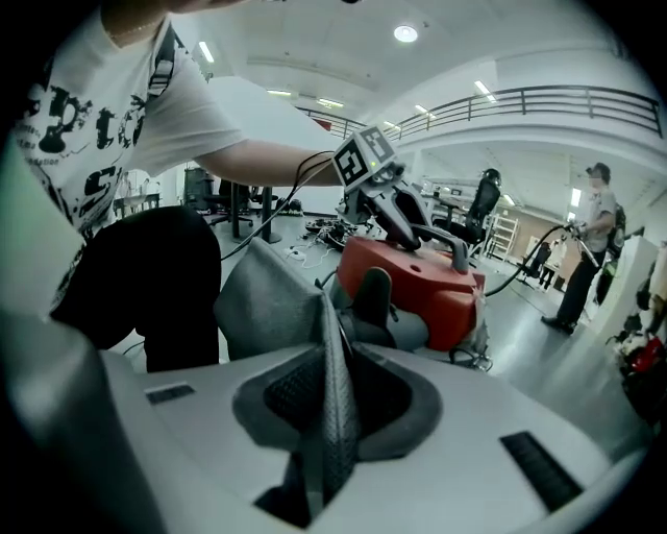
**Question:** Depth order question: does pixel [472, 310] come after pixel [286, 135] going away from the camera? Reply YES or NO.
**Answer:** NO

**Question:** What's the as-the-crow-flies distance from pixel [266, 216] to pixel [299, 183] (cm)? Number only.
**Answer:** 139

**Question:** If you measured from the camera, would pixel [366, 137] or pixel [320, 237] be closer?
**Answer:** pixel [366, 137]

**Question:** Estimate the camera's range to pixel [266, 216]. Answer in cm. Number only.
**Answer:** 146

**Question:** Give me the direct distance from pixel [366, 137] to pixel [320, 237]. Answer in cm. Number only.
**Answer:** 171

**Question:** Is pixel [299, 183] less than 12 cm out from the lens? Reply YES or NO.
**Answer:** NO

**Question:** In this photo, does pixel [470, 220] lie less than 290 cm from the point the shot was taken from? Reply YES or NO.
**Answer:** YES

